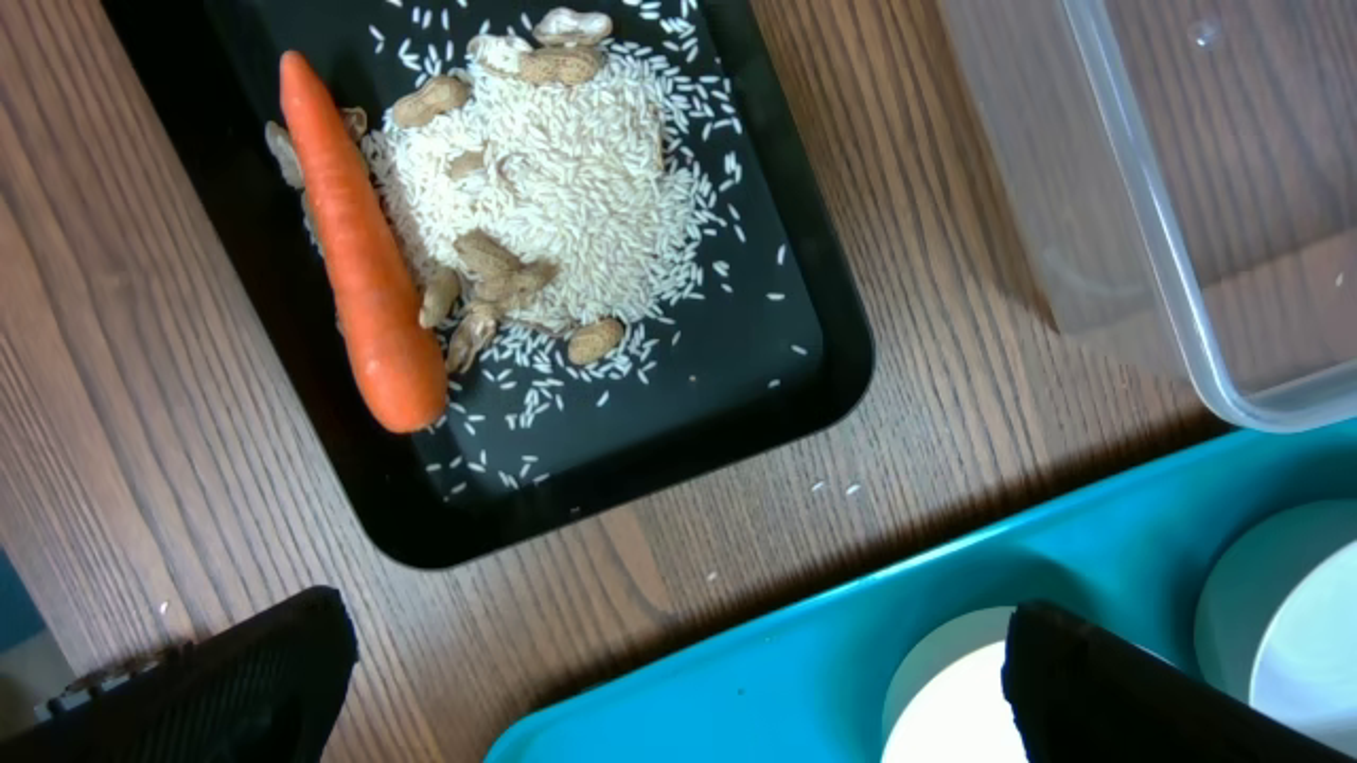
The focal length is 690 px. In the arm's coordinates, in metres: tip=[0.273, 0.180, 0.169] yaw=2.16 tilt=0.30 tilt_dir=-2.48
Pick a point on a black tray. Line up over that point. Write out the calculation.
Black tray: at (690, 422)
Going straight down, the gripper lands at: (689, 403)
Error right in the picture ≈ 0.001 m
Error up in the picture ≈ -0.008 m
Picture right, in the arm's axes = (cos(yaw), sin(yaw)) = (cos(2.16), sin(2.16)) = (-0.556, 0.831)
Picture up, in the arm's axes = (-sin(yaw), cos(yaw)) = (-0.831, -0.556)
Move = error right × picture right + error up × picture up = 0.001 × (-0.556, 0.831) + (-0.008) × (-0.831, -0.556) = (0.006, 0.005) m
Target = tip + move = (0.273, 0.180) + (0.006, 0.005) = (0.279, 0.185) m
Length of the move = √(0.006² + 0.005²) = 0.008 m
Lined up before moving (within 0.02 m)? 0.008 < 0.02, so yes
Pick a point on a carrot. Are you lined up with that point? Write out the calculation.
Carrot: at (393, 348)
Going straight down, the gripper lands at: (689, 403)
Error right in the picture ≈ -0.103 m
Error up in the picture ≈ 0.023 m
Picture right, in the arm's axes = (cos(yaw), sin(yaw)) = (cos(2.16), sin(2.16)) = (-0.556, 0.831)
Picture up, in the arm's axes = (-sin(yaw), cos(yaw)) = (-0.831, -0.556)
Move = error right × picture right + error up × picture up = -0.103 × (-0.556, 0.831) + 0.023 × (-0.831, -0.556) = (0.038, -0.098) m
Target = tip + move = (0.273, 0.180) + (0.038, -0.098) = (0.311, 0.082) m
Length of the move = √(0.038² + (-0.098)²) = 0.105 m
Lined up (within 0.02 m)? 0.105 ≥ 0.02, so no
